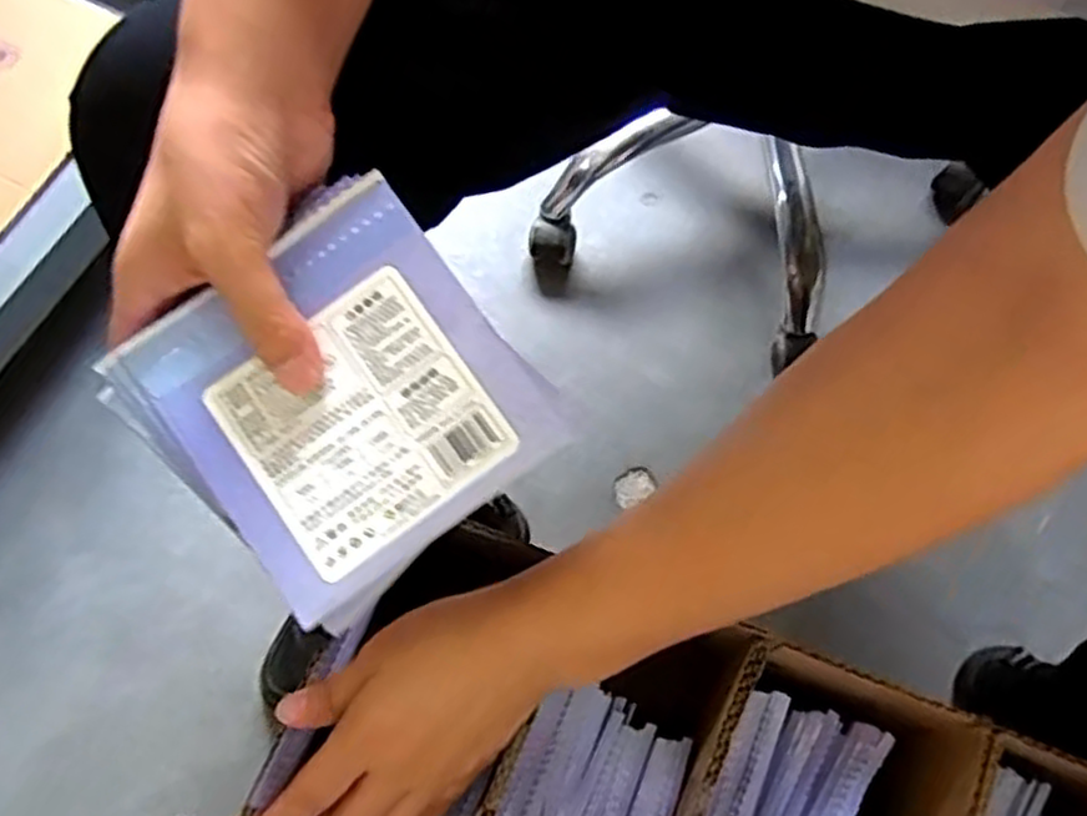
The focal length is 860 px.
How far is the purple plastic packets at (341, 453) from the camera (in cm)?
34.8
